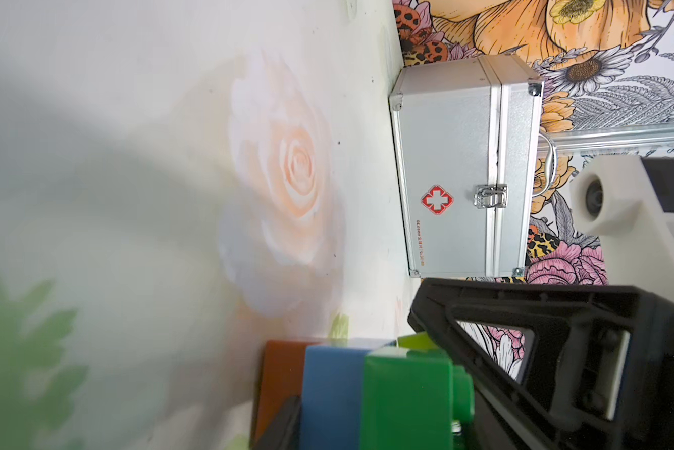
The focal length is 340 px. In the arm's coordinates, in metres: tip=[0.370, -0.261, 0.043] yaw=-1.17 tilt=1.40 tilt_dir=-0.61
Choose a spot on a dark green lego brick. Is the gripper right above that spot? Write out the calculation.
Dark green lego brick: at (437, 399)
Where the gripper would land: (251, 402)
Error right in the image ≈ -0.022 m (measured in the arm's xy plane; from this camera angle, the point appears right of the landing spot)
Error up in the image ≈ 0.014 m
Image right, in the arm's axes = (cos(yaw), sin(yaw)) = (cos(-1.17), sin(-1.17)) = (0.390, -0.921)
Image up, in the arm's axes = (-sin(yaw), cos(yaw)) = (0.921, 0.390)
Move = error right * image right + error up * image up = -0.022 * (0.390, -0.921) + 0.014 * (0.921, 0.390) = (0.004, 0.026) m
Target = tip + move = (0.370, -0.261) + (0.004, 0.026) = (0.374, -0.235) m
Distance to move = sqrt(0.004^2 + 0.026^2) = 0.026 m
Lined up (within 0.02 m)? 0.026 >= 0.02, so no
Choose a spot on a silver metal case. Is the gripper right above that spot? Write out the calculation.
Silver metal case: at (464, 106)
Where the gripper would land: (251, 402)
Error right in the image ≈ 0.272 m
Error up in the image ≈ 0.189 m
Image right, in the arm's axes = (cos(yaw), sin(yaw)) = (cos(-1.17), sin(-1.17)) = (0.390, -0.921)
Image up, in the arm's axes = (-sin(yaw), cos(yaw)) = (0.921, 0.390)
Move = error right * image right + error up * image up = 0.272 * (0.390, -0.921) + 0.189 * (0.921, 0.390) = (0.280, -0.177) m
Target = tip + move = (0.370, -0.261) + (0.280, -0.177) = (0.650, -0.438) m
Distance to move = sqrt(0.280^2 + (-0.177)^2) = 0.331 m
Lined up (within 0.02 m)? 0.331 >= 0.02, so no
